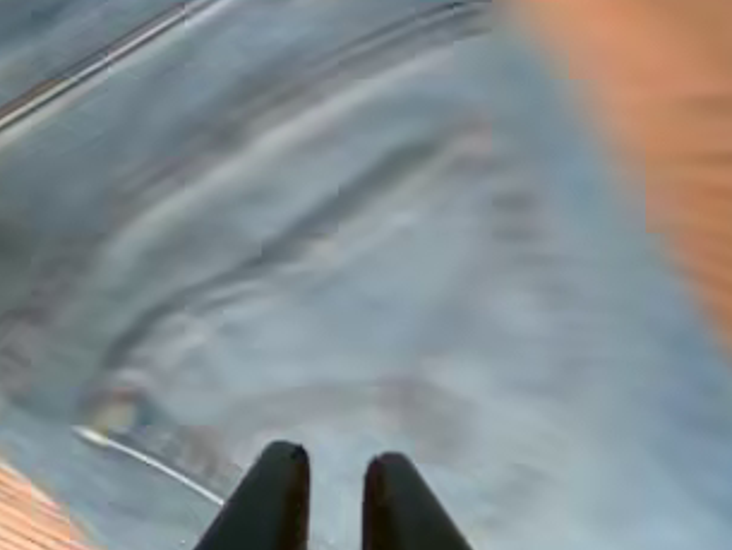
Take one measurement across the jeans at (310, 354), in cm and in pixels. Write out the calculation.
Actual size ≈ 21.8 cm
Edge pixels: (77, 521), (606, 143)
Size in pixels = √((606 − 77)² + (521 − 143)²) = 650 px
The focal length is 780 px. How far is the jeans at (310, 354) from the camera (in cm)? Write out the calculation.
Distance from the camera = focal length × actual size / size in pixels = 780 × 21.8 / 650 = 26.2 cm
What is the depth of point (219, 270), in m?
0.248
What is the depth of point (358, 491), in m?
0.273
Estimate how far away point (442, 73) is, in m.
0.256
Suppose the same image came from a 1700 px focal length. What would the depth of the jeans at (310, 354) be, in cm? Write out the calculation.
Distance from the camera = focal length × actual size / size in pixels = 1700 × 21.8 / 650 = 57.0 cm
